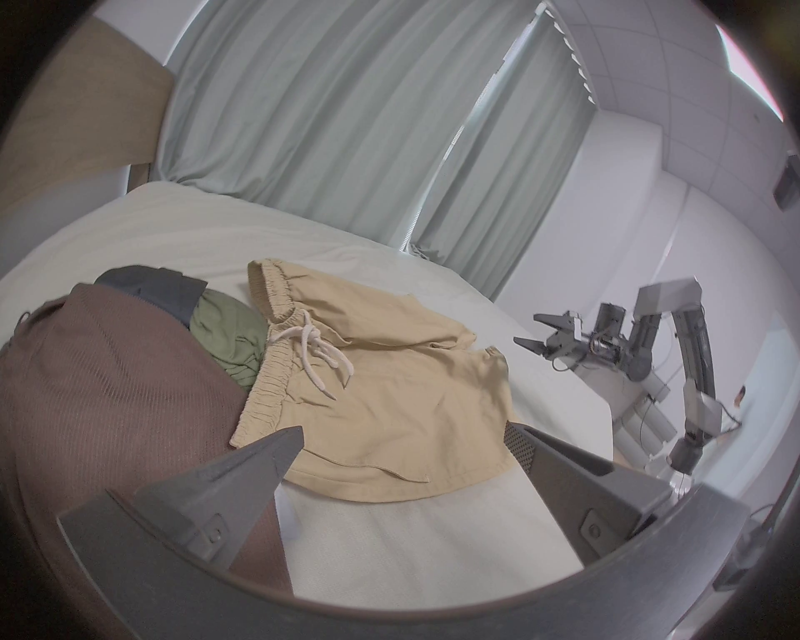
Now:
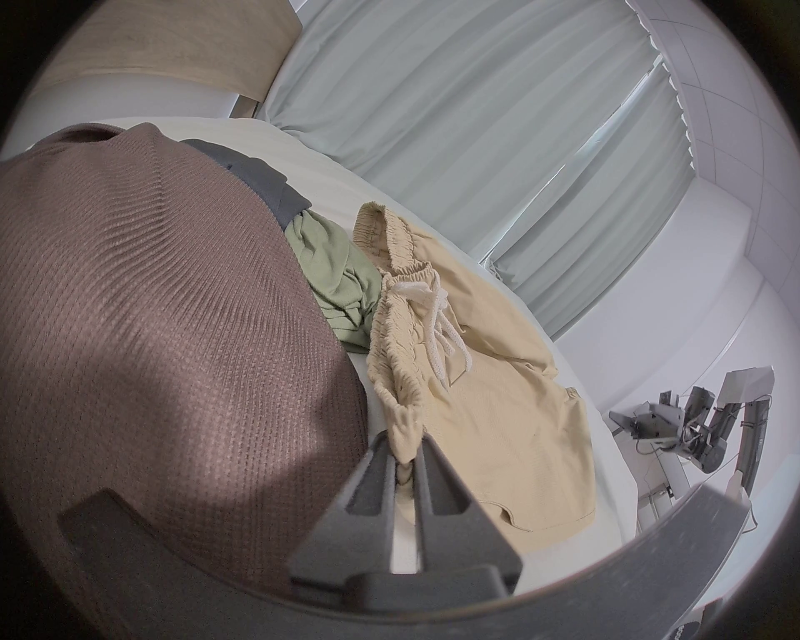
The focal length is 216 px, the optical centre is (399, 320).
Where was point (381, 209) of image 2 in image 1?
[260, 265]
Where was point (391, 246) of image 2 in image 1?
[271, 298]
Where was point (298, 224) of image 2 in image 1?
[197, 316]
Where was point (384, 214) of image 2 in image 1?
[263, 271]
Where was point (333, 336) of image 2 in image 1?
[239, 386]
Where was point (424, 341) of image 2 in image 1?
[303, 368]
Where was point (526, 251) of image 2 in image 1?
[442, 225]
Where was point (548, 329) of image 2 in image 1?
[486, 289]
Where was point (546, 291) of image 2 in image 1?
[474, 255]
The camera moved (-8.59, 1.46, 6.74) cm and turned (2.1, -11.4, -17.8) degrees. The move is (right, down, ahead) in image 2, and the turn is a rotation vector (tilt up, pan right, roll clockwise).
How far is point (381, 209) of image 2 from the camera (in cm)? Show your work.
Same point in image 1: (260, 265)
Lens distortion: too large to triangulate
Depth by eye ≈ 22.9 cm
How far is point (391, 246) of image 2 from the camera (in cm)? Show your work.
Same point in image 1: (271, 298)
Lens distortion: too large to triangulate
Depth by eye ≈ 20.3 cm
